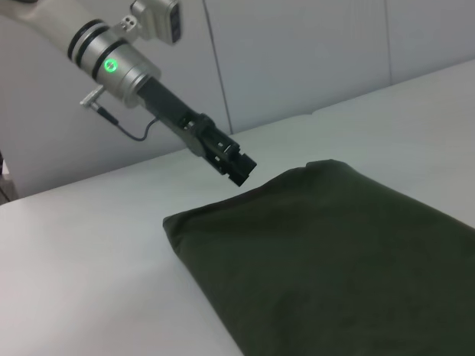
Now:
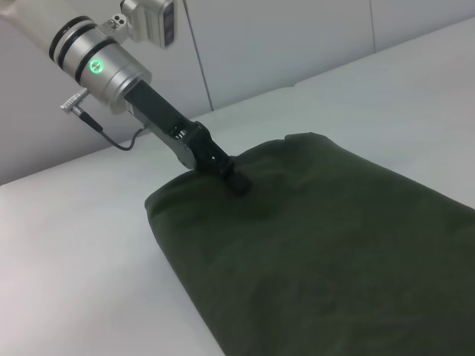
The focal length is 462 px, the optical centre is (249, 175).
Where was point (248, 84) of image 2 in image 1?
[267, 110]
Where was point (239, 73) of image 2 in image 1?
[259, 99]
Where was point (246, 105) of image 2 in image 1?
[265, 130]
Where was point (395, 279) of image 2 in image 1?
[412, 297]
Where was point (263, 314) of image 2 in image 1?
[284, 325]
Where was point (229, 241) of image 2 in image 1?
[250, 257]
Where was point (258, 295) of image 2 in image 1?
[279, 307]
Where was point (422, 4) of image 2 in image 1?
[439, 41]
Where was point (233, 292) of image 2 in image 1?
[255, 304]
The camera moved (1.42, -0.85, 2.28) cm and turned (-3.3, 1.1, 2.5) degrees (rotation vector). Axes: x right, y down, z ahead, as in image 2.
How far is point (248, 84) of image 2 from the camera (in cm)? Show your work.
Match in image 1: (267, 110)
Lens distortion: small
With the camera's turn undone = (267, 110) rotated by (3.3, -1.1, -2.5) degrees = (255, 82)
Disparity in x = 255 - 248 = 7 px, too small to triangulate
Estimated depth ≈ 90.4 cm
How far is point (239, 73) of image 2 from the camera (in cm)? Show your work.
Match in image 1: (259, 99)
Lens distortion: small
With the camera's turn undone = (259, 99) rotated by (3.3, -1.1, -2.5) degrees = (246, 71)
Disparity in x = 246 - 239 = 7 px, too small to triangulate
Estimated depth ≈ 89.0 cm
